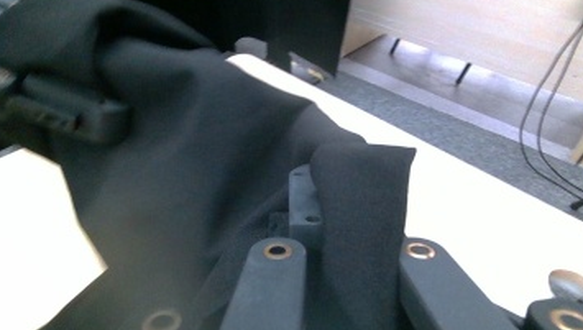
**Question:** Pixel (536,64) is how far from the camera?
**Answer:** The camera is 125.5 centimetres from pixel (536,64).

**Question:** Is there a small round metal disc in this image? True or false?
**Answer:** true

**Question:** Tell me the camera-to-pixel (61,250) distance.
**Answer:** About 34.1 centimetres.

